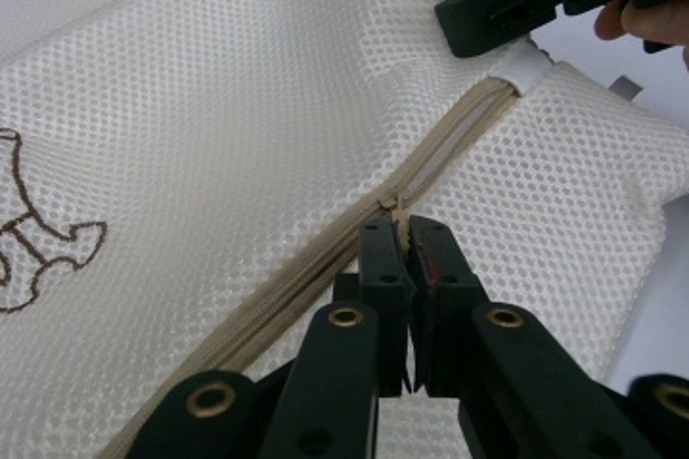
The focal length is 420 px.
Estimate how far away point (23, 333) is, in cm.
12.4
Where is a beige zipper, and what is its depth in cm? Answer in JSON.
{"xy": [270, 310], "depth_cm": 11.1}
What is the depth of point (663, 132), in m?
0.16
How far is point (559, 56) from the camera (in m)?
0.28
